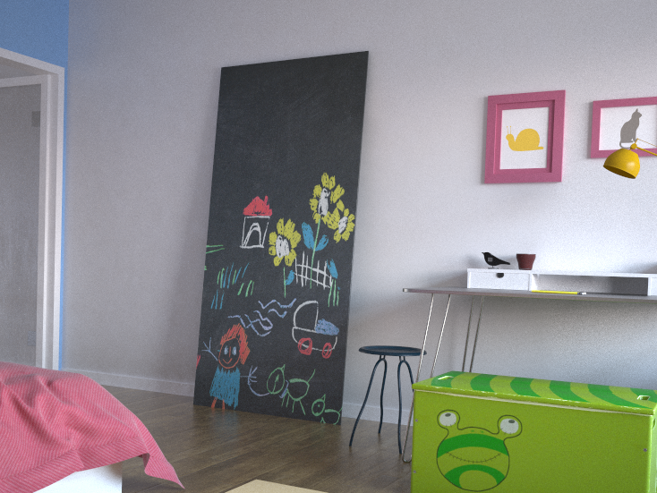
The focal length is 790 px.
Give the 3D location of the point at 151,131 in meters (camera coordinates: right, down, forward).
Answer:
(-1.13, -0.74, 5.07)

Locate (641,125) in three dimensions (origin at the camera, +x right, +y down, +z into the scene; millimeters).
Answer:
(1441, -554, 3787)

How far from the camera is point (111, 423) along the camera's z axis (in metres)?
2.55

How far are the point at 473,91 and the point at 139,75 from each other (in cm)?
221

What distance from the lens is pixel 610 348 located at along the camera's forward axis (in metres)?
3.81

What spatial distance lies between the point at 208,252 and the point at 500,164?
1747mm

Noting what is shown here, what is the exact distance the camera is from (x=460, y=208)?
4155 mm

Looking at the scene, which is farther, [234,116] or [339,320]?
[234,116]

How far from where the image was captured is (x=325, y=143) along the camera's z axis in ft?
14.5

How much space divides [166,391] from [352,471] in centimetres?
206

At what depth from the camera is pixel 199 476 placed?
3.04 m

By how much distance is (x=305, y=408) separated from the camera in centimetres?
426

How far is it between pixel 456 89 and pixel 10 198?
3166mm

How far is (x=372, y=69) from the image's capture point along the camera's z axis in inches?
173

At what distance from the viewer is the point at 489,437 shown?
278 centimetres

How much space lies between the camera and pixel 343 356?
4.20m

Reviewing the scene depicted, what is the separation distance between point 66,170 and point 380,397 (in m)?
2.83

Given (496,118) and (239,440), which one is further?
(496,118)

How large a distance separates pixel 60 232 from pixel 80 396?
3.00 m

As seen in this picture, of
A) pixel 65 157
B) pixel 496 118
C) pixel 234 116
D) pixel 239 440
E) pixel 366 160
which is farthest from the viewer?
pixel 65 157

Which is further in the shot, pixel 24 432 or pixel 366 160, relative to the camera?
pixel 366 160

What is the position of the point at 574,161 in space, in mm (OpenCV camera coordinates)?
(1178, -405, 3916)

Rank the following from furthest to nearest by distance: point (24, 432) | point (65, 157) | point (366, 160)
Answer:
point (65, 157) → point (366, 160) → point (24, 432)
